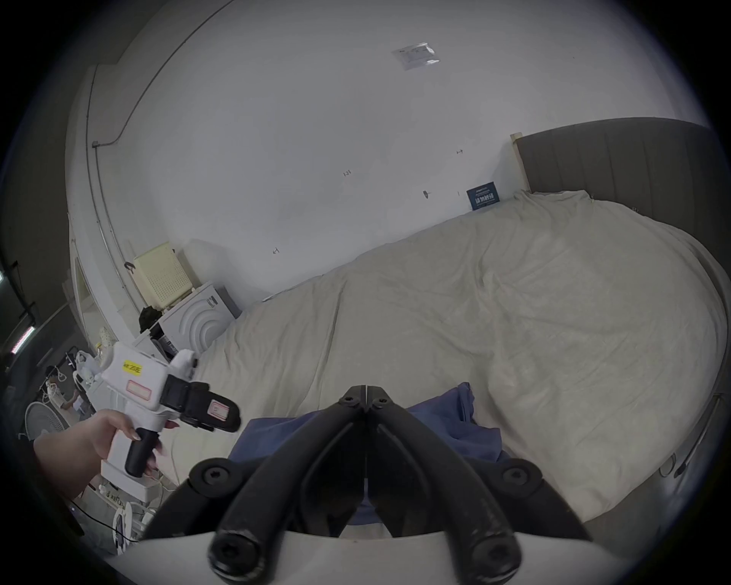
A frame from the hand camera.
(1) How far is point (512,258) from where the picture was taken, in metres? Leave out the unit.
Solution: 0.461
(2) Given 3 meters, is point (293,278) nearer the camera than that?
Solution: yes
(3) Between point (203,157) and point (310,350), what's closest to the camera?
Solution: point (310,350)
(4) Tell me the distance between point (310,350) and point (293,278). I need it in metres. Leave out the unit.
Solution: 0.950
